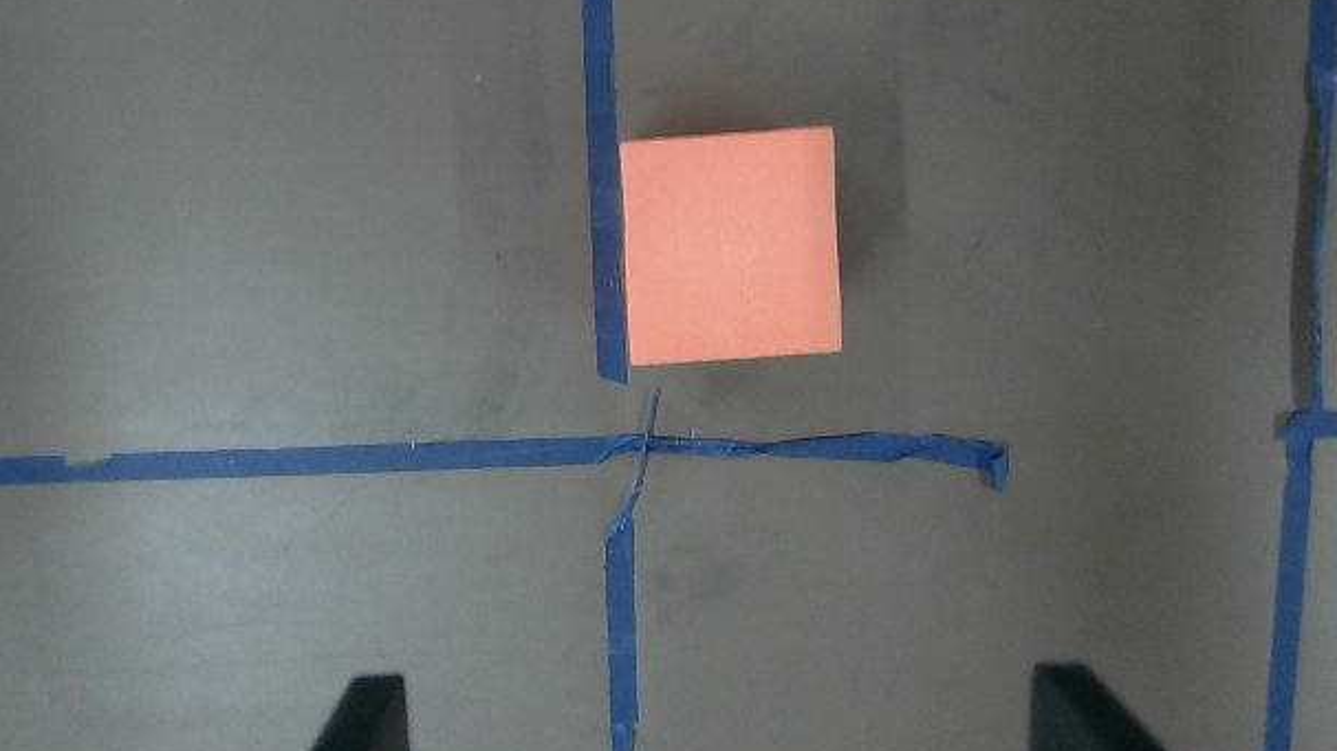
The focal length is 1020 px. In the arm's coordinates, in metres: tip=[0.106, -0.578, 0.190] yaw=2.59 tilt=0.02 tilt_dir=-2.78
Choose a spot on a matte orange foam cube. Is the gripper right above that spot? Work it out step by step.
Matte orange foam cube: at (727, 212)
Going straight down, the gripper lands at: (669, 444)
Offset right in the image ≈ 0.015 m
Offset up in the image ≈ 0.077 m
Image right, in the arm's axes = (cos(yaw), sin(yaw)) = (cos(2.59), sin(2.59)) = (-0.852, 0.524)
Image up, in the arm's axes = (-sin(yaw), cos(yaw)) = (-0.524, -0.852)
Move = offset right · image right + offset up · image up = 0.015 · (-0.852, 0.524) + 0.077 · (-0.524, -0.852) = (-0.053, -0.058) m
Goal = tip + move = (0.106, -0.578) + (-0.053, -0.058) = (0.053, -0.636) m
Length of the move = √((-0.053)² + (-0.058)²) = 0.079 m
Lined up (within 0.02 m)? 0.079 ≥ 0.02, so no
